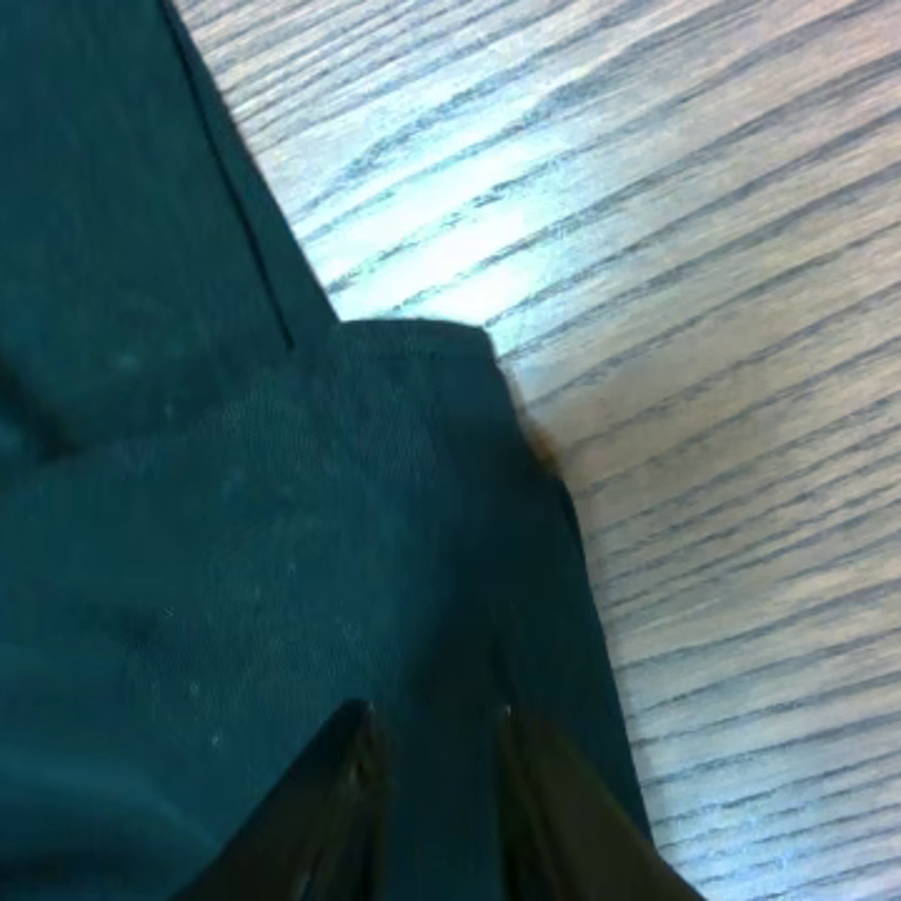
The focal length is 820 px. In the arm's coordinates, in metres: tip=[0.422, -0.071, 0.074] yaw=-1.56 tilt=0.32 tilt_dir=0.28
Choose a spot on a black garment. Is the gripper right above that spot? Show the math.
Black garment: pixel (83, 511)
Where the gripper would land: (470, 566)
Gap right in the picture ≈ -0.087 m
Gap up in the picture ≈ 0.010 m
Picture right, in the arm's axes = (cos(yaw), sin(yaw)) = (cos(-1.56), sin(-1.56)) = (0.011, -1.000)
Picture up, in the arm's axes = (-sin(yaw), cos(yaw)) = (1.000, 0.011)
Move = gap right × picture right + gap up × picture up = -0.087 × (0.011, -1.000) + 0.010 × (1.000, 0.011) = (0.009, 0.087) m
Target = tip + move = (0.422, -0.071) + (0.009, 0.087) = (0.431, 0.016) m
Distance to move = √(0.009² + 0.087²) = 0.087 m
Lined up (within 0.02 m)? 0.087 ≥ 0.02, so no
